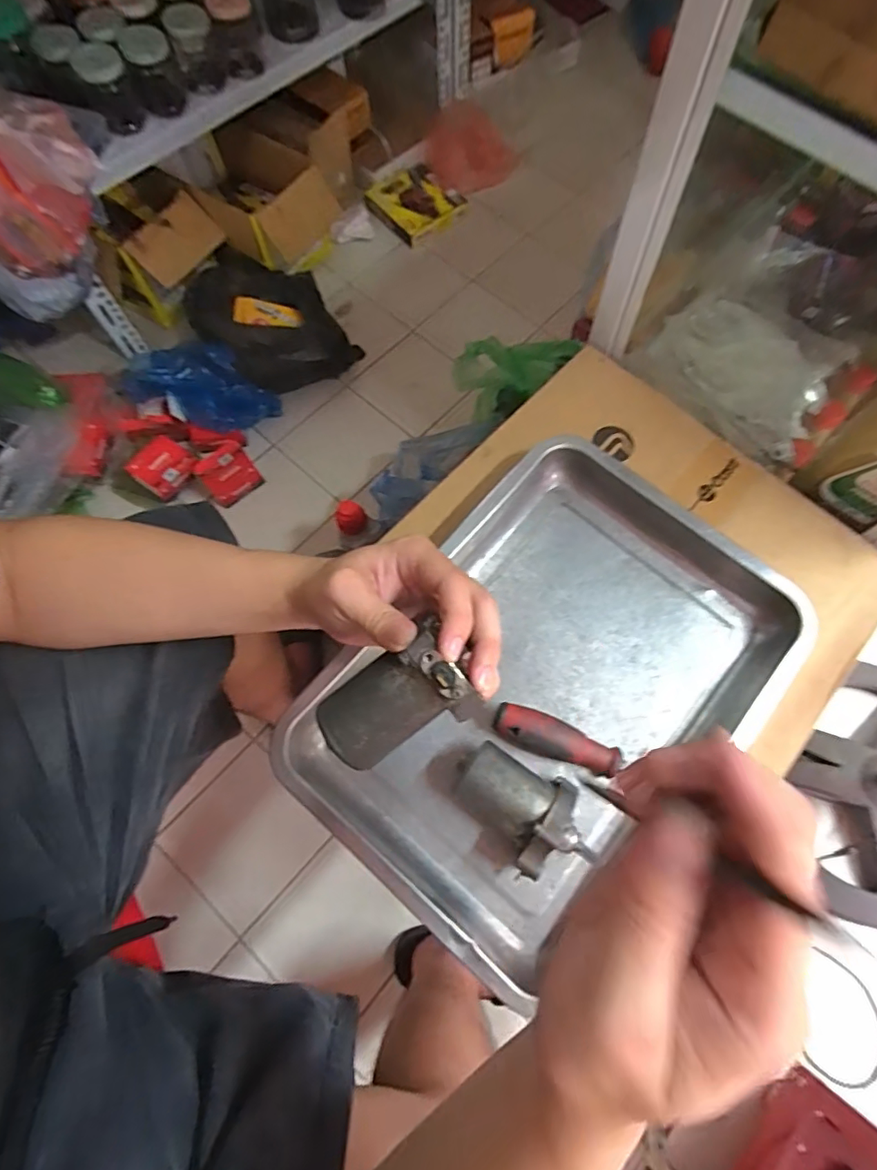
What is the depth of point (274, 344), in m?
1.02
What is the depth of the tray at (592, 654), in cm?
46.0
